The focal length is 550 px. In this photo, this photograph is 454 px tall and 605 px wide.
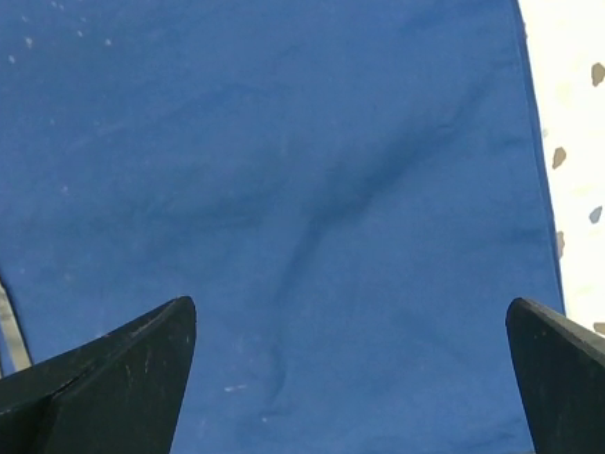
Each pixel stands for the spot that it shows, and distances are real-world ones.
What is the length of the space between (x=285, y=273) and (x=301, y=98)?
10.1 cm

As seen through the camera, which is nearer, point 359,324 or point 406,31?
point 406,31

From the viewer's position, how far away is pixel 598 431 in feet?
0.291

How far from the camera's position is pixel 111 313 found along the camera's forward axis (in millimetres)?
345

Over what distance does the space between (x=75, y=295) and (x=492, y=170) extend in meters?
0.259

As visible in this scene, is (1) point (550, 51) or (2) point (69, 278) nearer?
(1) point (550, 51)

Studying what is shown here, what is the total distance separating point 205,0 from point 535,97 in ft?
0.606

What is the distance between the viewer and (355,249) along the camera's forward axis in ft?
1.042

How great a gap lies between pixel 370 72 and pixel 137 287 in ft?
0.611

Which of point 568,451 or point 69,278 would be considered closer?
point 568,451

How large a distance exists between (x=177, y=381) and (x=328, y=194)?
188mm

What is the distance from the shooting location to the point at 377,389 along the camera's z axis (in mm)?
336

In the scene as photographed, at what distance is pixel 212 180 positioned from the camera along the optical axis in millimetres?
316

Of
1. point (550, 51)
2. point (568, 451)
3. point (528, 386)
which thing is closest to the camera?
point (568, 451)

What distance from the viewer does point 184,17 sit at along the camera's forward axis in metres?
0.301

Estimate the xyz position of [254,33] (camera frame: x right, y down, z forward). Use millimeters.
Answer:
(-25, -103, 298)

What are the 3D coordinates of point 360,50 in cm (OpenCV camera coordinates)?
(3.1, -9.4, 29.2)

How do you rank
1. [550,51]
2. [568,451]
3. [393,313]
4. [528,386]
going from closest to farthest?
1. [568,451]
2. [528,386]
3. [550,51]
4. [393,313]

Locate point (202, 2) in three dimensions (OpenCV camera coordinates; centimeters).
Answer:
(-5.2, -11.9, 29.9)

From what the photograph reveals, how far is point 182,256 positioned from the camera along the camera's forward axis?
1.083ft

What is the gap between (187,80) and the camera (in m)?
0.307

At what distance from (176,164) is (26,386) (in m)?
0.236

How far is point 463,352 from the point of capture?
32.3cm
